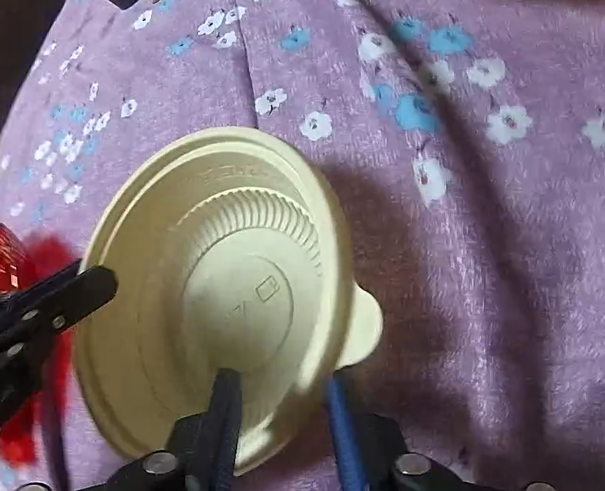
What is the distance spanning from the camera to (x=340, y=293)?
4.74 inches

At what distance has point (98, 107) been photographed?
0.352 m

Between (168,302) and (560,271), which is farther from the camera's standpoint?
(168,302)

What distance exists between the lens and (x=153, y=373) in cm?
18.2

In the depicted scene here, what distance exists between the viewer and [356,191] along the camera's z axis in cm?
18.8

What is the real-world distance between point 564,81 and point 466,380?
0.130 metres

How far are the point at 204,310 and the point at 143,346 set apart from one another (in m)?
0.036

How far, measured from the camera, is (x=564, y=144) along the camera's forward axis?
143 mm

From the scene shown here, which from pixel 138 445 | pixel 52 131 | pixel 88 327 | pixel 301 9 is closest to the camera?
pixel 138 445

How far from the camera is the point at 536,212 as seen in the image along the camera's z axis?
143 mm

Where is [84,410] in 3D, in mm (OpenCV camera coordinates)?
(-139, 105, 235)

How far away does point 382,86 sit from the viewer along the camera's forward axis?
165mm

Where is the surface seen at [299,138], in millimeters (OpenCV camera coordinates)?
(-1, -54, 213)

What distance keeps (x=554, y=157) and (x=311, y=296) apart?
0.362 feet

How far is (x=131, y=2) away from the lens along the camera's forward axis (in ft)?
1.311

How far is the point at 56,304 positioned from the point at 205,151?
92 mm

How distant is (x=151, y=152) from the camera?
0.920 ft

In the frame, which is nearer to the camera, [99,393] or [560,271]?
[560,271]

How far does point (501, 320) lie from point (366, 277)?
0.065 metres

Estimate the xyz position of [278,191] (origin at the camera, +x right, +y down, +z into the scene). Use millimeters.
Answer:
(-9, -22, 172)

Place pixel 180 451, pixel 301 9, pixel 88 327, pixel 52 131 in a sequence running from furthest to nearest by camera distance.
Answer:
pixel 52 131 > pixel 301 9 > pixel 88 327 > pixel 180 451

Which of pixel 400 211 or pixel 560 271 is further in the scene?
pixel 400 211

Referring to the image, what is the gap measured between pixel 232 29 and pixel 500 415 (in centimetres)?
28.5
